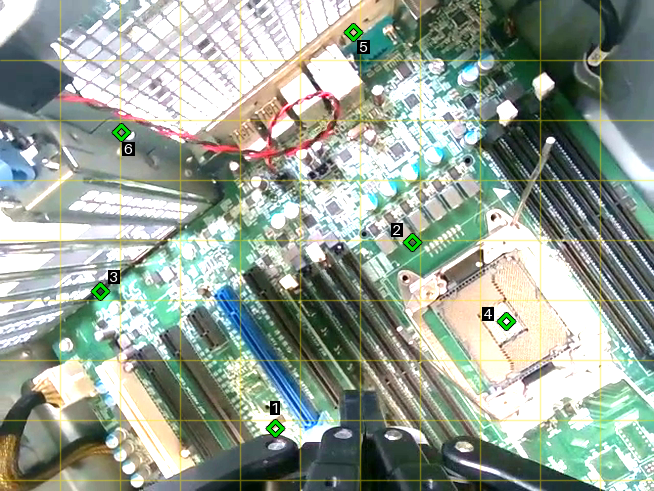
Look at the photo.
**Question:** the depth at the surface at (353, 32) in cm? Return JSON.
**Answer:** {"value_cm": 19.7}

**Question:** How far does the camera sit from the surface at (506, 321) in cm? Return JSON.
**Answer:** {"value_cm": 21.2}

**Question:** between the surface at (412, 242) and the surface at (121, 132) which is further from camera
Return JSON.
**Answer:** {"value": "surface at (412, 242)"}

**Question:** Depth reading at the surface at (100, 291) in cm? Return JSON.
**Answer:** {"value_cm": 24.2}

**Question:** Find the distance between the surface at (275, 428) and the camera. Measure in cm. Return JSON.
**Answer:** {"value_cm": 23.2}

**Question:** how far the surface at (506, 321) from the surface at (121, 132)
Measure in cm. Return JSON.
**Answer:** {"value_cm": 20.2}

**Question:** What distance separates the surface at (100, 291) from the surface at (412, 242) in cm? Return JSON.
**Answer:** {"value_cm": 18.7}

